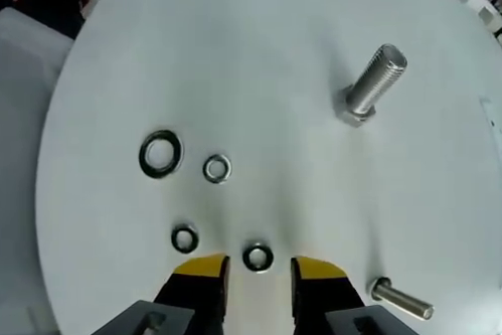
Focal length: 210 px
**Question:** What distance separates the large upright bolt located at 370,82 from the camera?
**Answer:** It's roughly 11 cm from the lens.

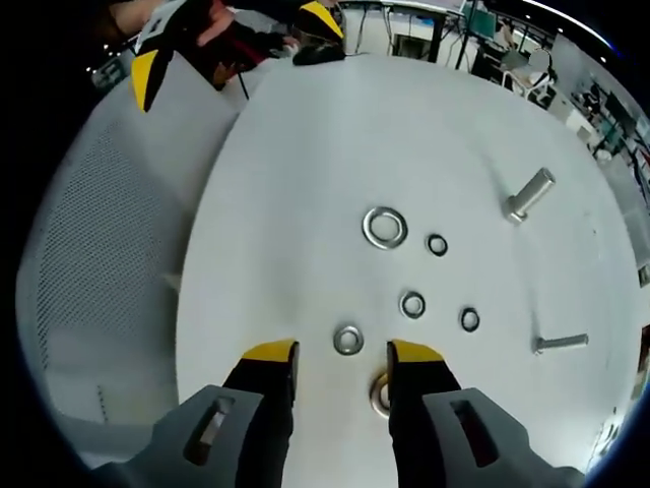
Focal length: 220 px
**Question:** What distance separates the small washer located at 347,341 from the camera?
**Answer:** It's roughly 13 cm from the lens.

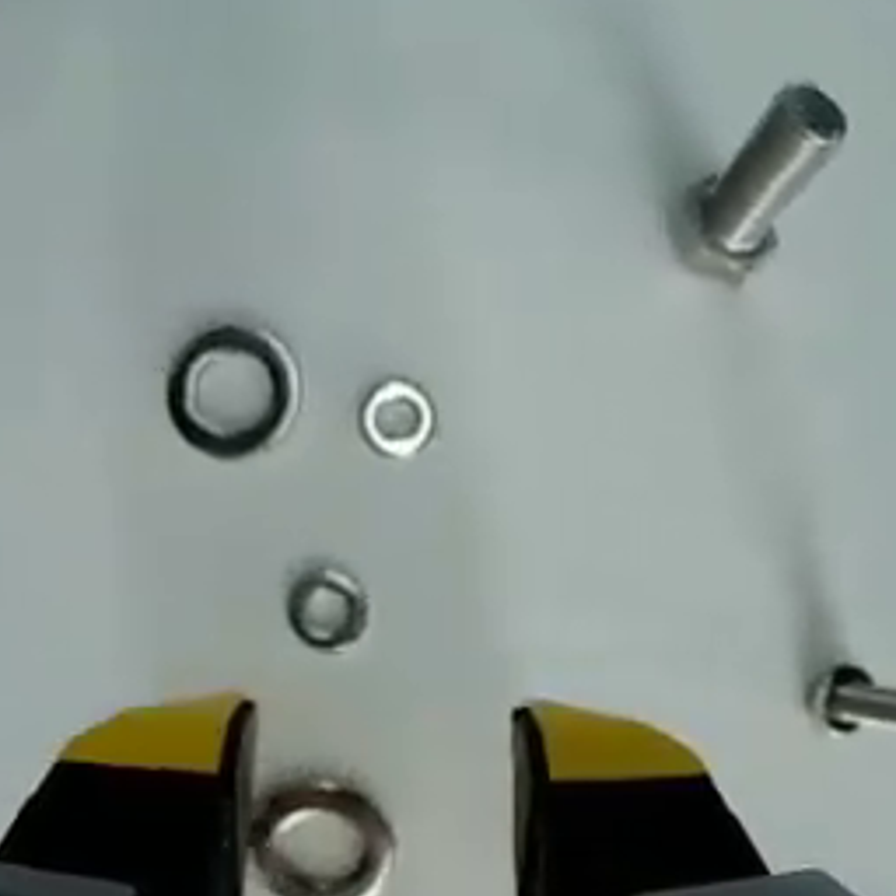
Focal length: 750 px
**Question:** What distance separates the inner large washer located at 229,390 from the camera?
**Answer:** It's roughly 19 cm from the lens.

